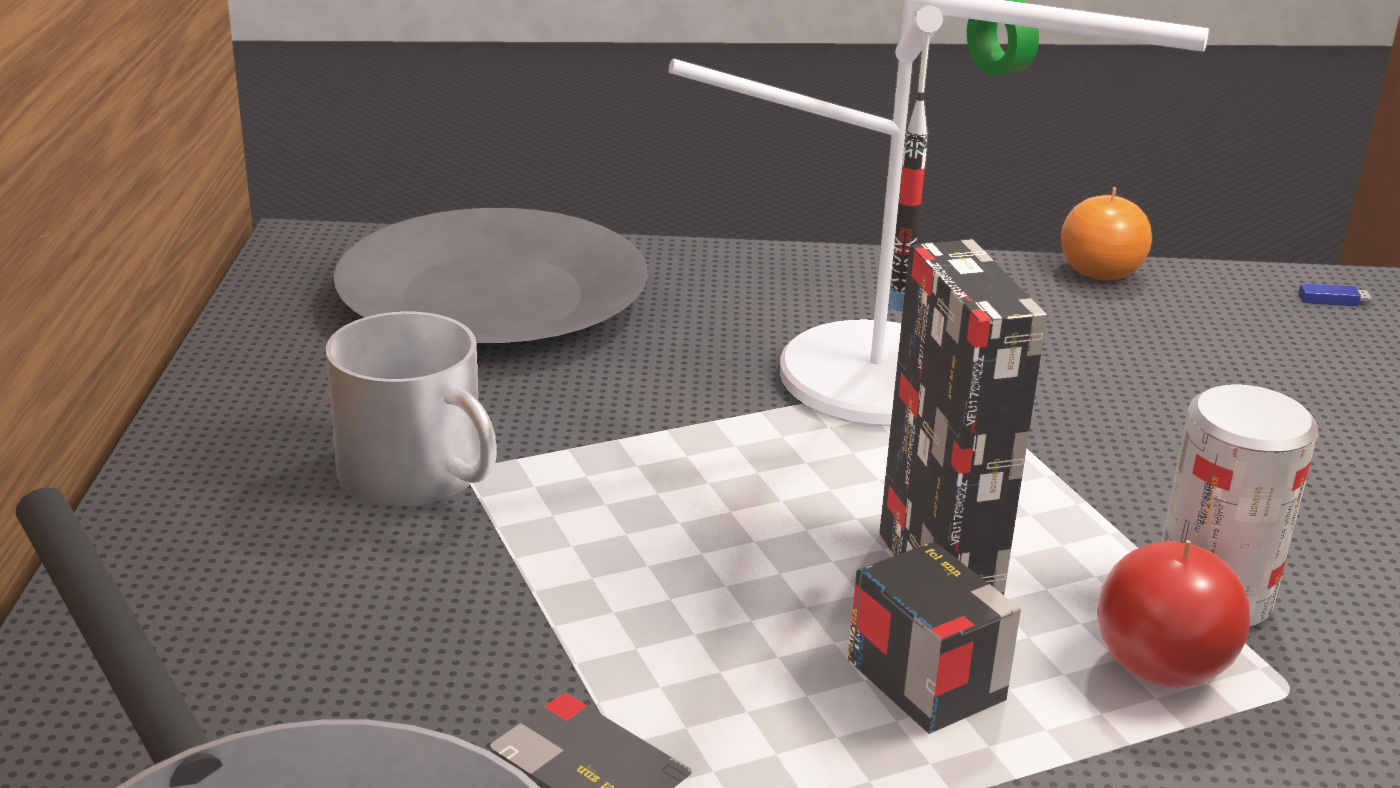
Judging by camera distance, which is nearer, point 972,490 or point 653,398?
point 972,490

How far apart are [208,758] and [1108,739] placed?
439mm

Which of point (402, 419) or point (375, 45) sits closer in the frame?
point (402, 419)

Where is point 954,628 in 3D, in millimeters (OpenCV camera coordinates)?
(123, 114, 813)

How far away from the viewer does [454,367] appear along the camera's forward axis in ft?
3.187

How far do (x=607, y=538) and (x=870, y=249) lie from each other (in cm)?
45.5

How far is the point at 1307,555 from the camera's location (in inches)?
38.74

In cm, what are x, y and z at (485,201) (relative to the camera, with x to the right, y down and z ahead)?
(-42.6, -38.2, 332.8)

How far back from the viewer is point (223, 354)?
1151 millimetres

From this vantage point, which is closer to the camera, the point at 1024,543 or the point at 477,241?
the point at 1024,543

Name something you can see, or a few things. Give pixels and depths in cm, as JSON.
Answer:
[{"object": "card", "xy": [586, 751], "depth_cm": 81.5}, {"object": "can", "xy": [1242, 483], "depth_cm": 86.7}]

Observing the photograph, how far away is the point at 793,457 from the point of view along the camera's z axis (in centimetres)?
105.8

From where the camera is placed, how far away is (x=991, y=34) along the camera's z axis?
112.6cm

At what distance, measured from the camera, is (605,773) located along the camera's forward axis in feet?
2.631

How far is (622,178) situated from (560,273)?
221.3 centimetres

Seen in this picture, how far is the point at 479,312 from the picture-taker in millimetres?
1210

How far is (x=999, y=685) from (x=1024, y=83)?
133.42 inches

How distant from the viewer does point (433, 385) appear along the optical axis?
0.964 meters
